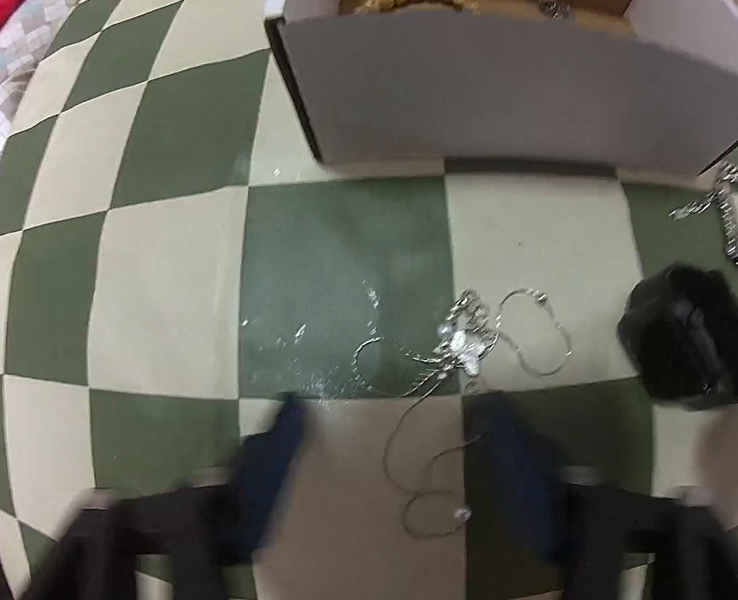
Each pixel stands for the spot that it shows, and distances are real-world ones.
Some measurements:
The spot at 712,416 lies at a distance from the spot at 583,130 of about 12.5 centimeters.
The Euclidean distance from the spot at 257,321 to the spot at 548,106 measures 11.9 centimeters.
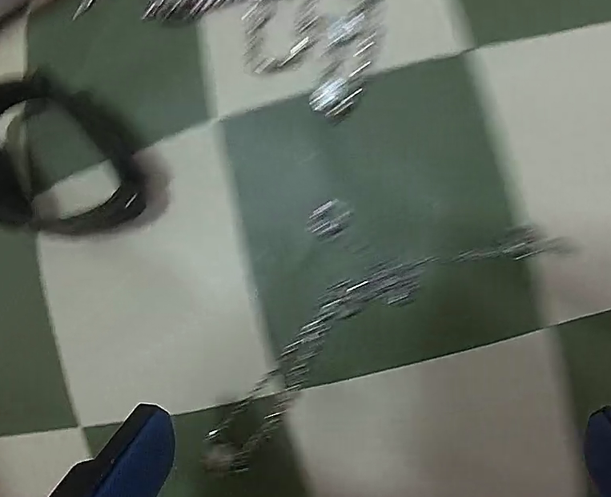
The spot at 27,455 lies at a distance from the spot at 580,69 of about 22.4 centimeters.
The Euclidean distance from the spot at 440,38 to the spot at 560,291 measures 7.7 centimeters.
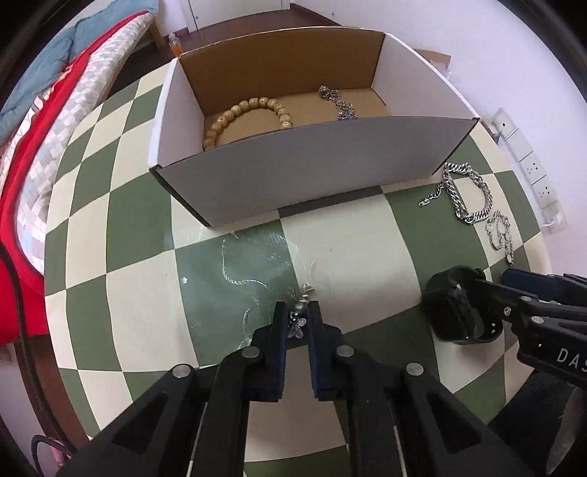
The spot at 216,173 lies at a distance from the spot at 393,275 of about 11.5 centimeters.
The Euclidean distance from the spot at 300,407 to the spot at 142,381 measures 11.2 centimeters.
